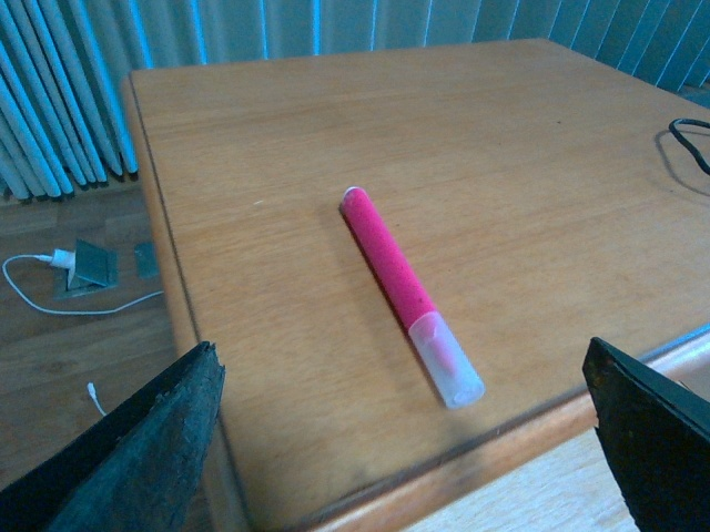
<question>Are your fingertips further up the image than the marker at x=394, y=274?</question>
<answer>no</answer>
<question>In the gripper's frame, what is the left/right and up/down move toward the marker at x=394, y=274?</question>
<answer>right 0.8 cm, down 3.3 cm</answer>
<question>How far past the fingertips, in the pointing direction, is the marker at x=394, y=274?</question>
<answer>9.3 cm</answer>
